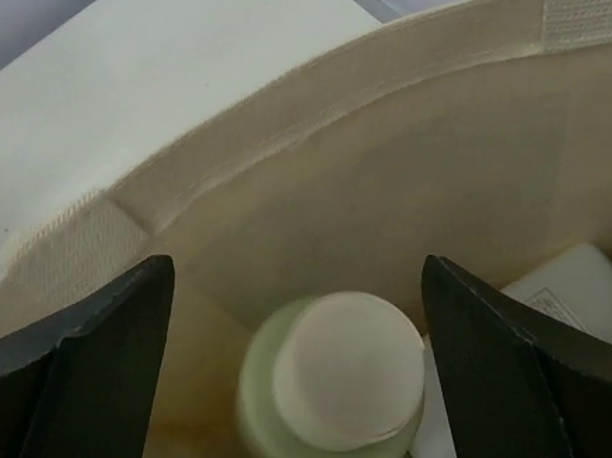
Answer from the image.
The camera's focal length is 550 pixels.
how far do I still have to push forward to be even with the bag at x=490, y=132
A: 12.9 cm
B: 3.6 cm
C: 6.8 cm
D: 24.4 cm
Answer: C
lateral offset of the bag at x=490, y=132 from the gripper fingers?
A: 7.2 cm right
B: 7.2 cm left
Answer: A
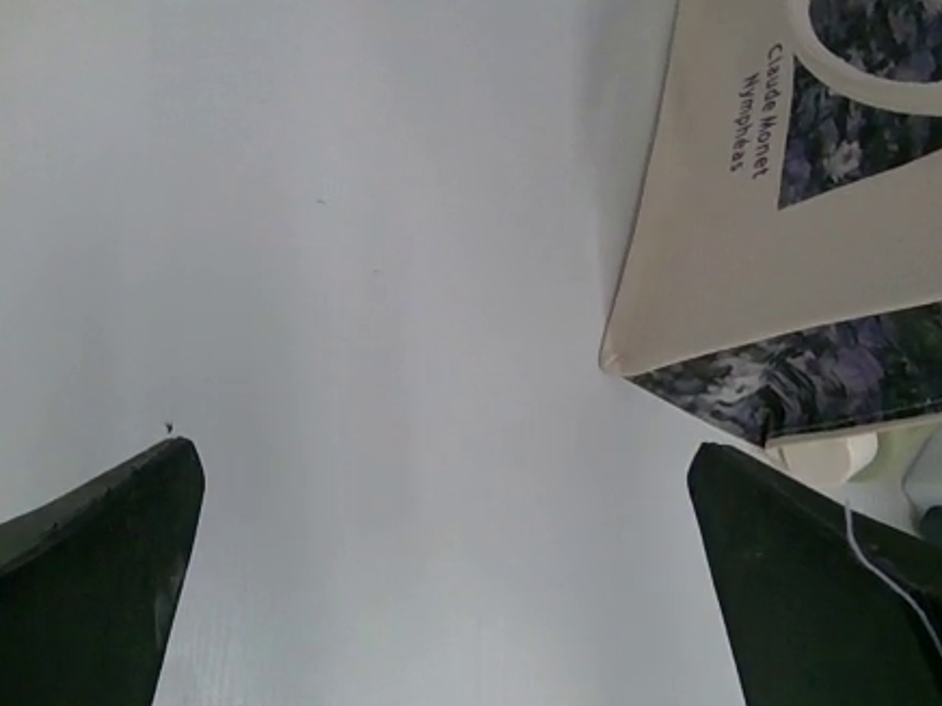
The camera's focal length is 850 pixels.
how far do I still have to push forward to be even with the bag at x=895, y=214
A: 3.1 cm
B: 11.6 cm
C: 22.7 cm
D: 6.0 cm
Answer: C
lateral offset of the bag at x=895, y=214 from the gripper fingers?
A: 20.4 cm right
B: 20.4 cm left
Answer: A
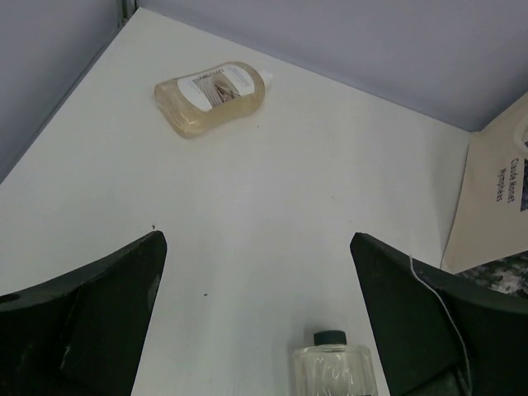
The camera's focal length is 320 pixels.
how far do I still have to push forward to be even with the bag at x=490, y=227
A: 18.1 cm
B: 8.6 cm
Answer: A
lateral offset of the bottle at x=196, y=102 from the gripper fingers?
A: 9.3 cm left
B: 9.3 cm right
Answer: A
